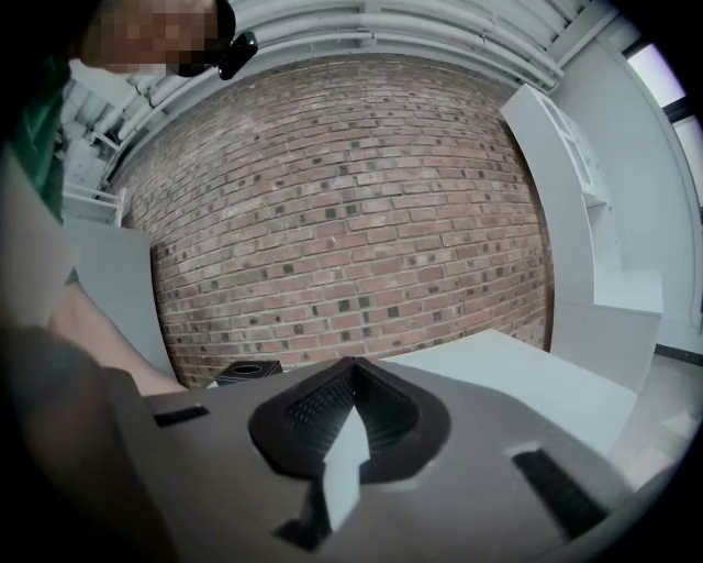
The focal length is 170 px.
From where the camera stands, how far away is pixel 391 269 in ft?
2.010

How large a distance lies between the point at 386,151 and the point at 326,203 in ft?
1.143

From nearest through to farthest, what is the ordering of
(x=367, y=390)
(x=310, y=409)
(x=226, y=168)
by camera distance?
(x=310, y=409)
(x=367, y=390)
(x=226, y=168)

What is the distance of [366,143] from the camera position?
596mm

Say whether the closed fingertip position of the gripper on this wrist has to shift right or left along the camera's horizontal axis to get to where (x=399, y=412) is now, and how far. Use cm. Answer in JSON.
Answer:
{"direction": "right", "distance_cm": 2.8}

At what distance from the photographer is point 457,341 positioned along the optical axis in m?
0.589

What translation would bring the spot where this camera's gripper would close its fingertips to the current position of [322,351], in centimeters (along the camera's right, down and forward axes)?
(-11.5, 24.0, 51.1)

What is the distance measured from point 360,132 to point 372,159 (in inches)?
6.34

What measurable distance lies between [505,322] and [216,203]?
1.472 m

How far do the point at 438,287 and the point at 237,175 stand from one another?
3.277 ft

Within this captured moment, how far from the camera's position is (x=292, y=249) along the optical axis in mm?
606

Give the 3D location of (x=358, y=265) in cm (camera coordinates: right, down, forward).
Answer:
(2.0, -4.3, 61.1)

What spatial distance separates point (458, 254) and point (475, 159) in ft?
1.658

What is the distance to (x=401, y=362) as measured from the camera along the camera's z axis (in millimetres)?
549

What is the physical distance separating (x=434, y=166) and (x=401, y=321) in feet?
2.209

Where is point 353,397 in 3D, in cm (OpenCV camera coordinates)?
(0.0, 8.0, 9.6)

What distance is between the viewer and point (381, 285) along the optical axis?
0.614 metres

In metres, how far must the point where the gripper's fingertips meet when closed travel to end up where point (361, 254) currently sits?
0.523

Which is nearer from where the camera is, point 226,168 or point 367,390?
point 367,390

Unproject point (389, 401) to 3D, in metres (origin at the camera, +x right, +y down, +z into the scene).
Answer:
(0.018, 0.062, 0.070)

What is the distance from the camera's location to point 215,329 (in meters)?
0.612

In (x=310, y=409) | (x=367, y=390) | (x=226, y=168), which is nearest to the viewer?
(x=310, y=409)

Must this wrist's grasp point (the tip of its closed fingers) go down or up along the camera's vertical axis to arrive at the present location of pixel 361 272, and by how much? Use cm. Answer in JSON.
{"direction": "up", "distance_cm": 7.1}

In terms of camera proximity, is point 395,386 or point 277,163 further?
point 277,163

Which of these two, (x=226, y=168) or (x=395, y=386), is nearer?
(x=395, y=386)

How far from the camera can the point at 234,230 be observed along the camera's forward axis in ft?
1.974

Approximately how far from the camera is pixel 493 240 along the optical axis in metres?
0.613
